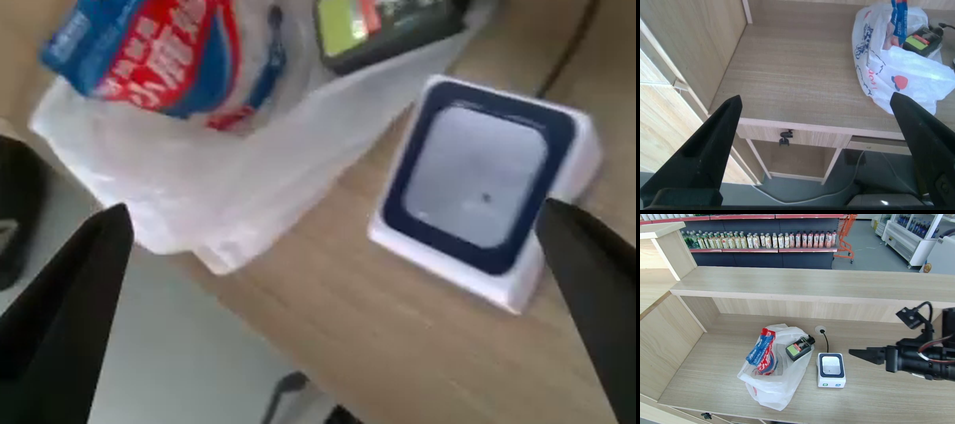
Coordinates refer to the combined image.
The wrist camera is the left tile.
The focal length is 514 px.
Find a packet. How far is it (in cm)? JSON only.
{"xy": [166, 43], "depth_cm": 37.8}
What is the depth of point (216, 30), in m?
0.40
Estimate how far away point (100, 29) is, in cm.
35.5
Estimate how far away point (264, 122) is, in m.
0.45
